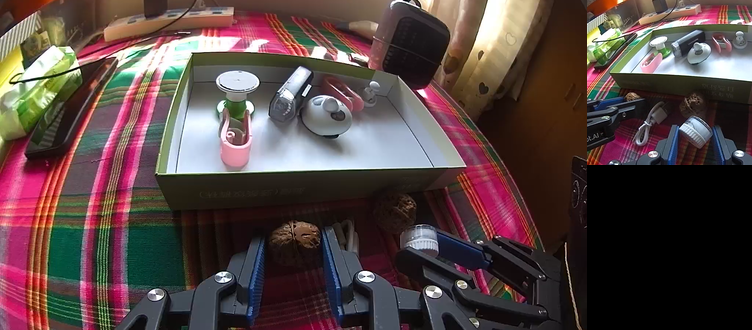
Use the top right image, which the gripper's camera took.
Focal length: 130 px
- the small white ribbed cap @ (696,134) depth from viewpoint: 9.8 cm
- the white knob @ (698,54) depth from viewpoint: 18.5 cm
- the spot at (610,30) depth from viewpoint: 42.1 cm
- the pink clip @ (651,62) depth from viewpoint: 21.2 cm
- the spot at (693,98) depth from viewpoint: 12.5 cm
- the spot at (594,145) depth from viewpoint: 7.6 cm
